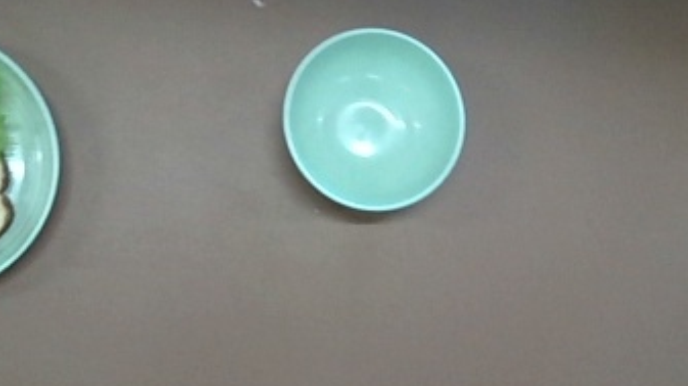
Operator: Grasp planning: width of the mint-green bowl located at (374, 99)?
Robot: 13.5 cm.
